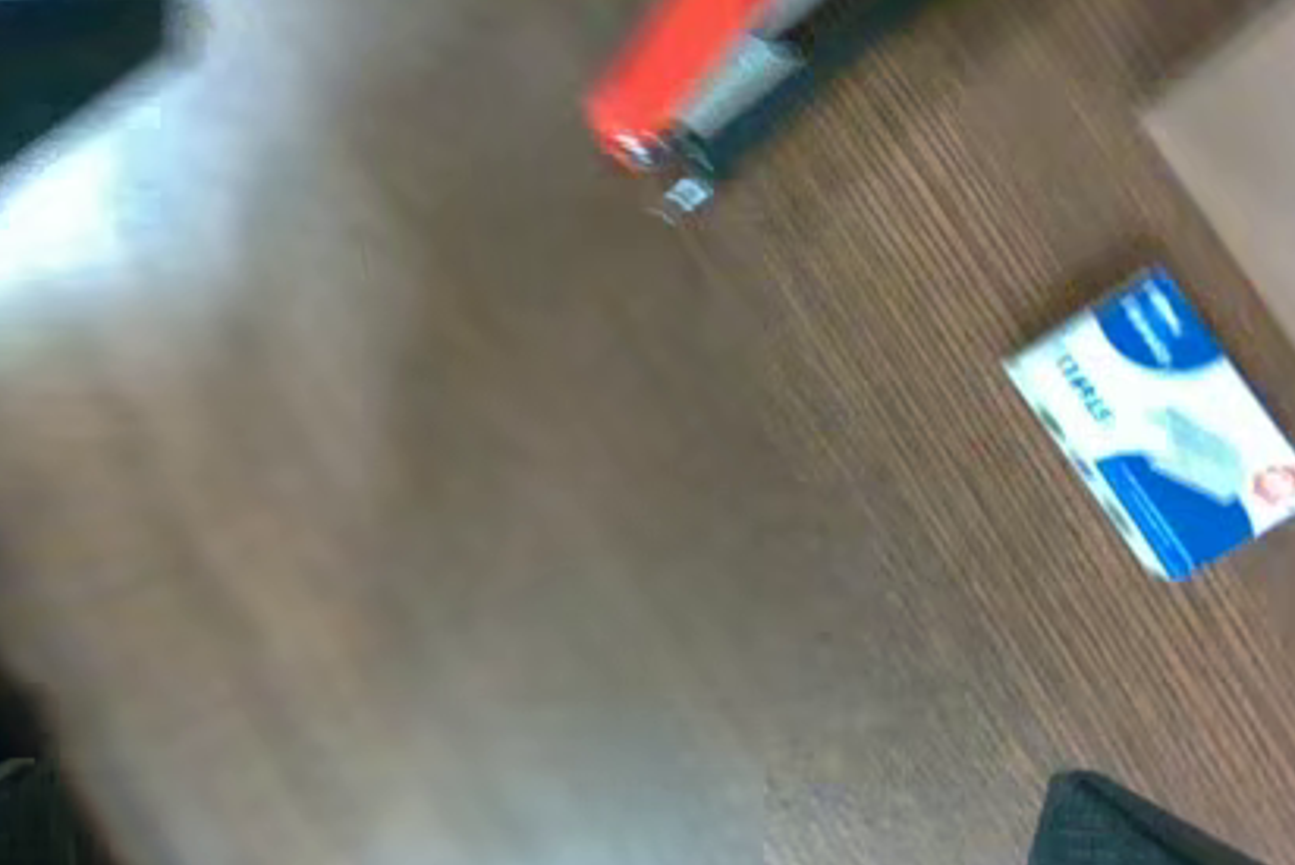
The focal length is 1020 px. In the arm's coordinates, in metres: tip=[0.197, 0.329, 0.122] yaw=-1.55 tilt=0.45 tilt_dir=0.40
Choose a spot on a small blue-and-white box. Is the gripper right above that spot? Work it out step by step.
Small blue-and-white box: at (1167, 432)
Going straight down, the gripper lands at: (662, 589)
Gap right in the image ~ 0.097 m
Gap up in the image ~ 0.036 m
Image right, in the arm's axes = (cos(yaw), sin(yaw)) = (cos(-1.55), sin(-1.55)) = (0.021, -1.000)
Image up, in the arm's axes = (-sin(yaw), cos(yaw)) = (1.000, 0.021)
Move = gap right * image right + gap up * image up = 0.097 * (0.021, -1.000) + 0.036 * (1.000, 0.021) = (0.038, -0.096) m
New position = tip + move = (0.197, 0.329) + (0.038, -0.096) = (0.235, 0.233) m
Distance to move = sqrt(0.038**2 + (-0.096)**2) = 0.103 m
Lined up (within 0.02 m)? 0.103 >= 0.02, so no
